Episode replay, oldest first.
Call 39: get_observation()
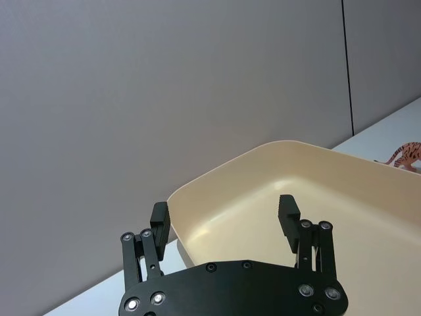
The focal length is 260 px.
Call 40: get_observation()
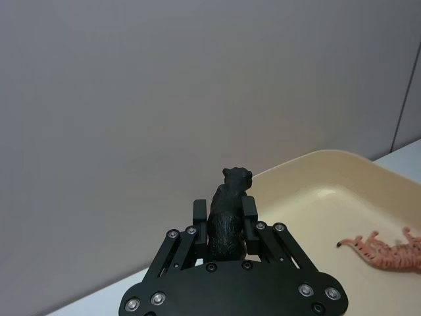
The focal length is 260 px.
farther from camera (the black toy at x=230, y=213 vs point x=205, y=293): the black toy at x=230, y=213
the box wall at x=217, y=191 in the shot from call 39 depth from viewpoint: 42.5 centimeters
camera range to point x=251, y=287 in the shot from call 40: 10.9 centimeters
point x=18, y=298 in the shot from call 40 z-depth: 29.2 centimeters
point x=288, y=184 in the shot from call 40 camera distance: 42.6 centimeters
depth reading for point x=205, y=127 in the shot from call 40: 31.7 centimeters
